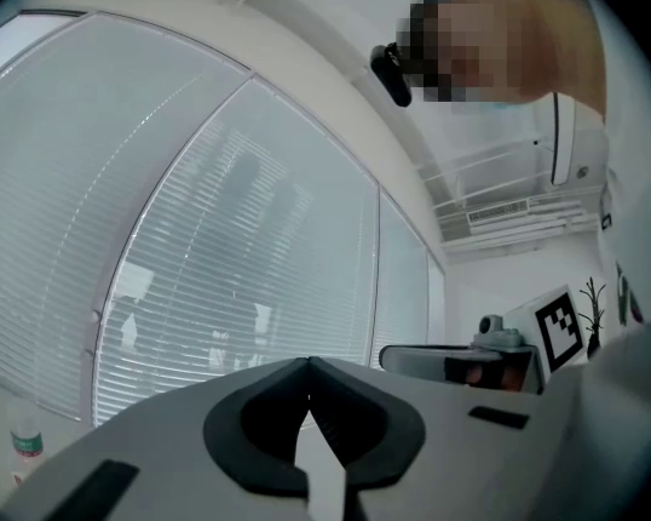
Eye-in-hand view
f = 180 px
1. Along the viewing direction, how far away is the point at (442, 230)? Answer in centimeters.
303.1 centimeters
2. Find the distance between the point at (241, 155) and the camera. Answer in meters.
0.568 meters
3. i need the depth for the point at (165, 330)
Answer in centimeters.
33.4 centimeters
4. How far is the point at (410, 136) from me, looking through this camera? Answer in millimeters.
1973 millimeters
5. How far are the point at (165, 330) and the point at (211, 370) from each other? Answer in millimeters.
168 millimeters
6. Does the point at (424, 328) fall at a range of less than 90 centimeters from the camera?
no
